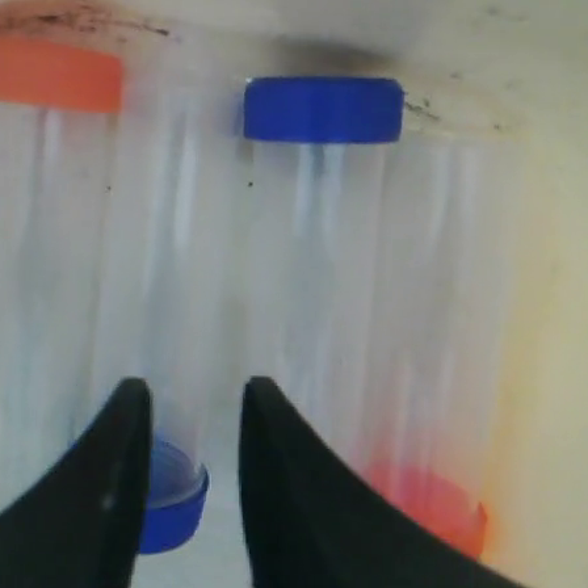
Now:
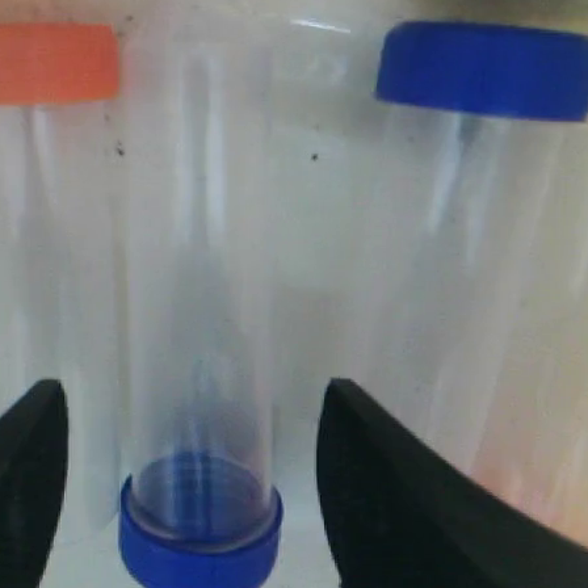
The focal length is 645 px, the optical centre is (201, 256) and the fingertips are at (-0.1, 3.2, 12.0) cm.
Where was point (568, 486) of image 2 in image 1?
[435, 460]
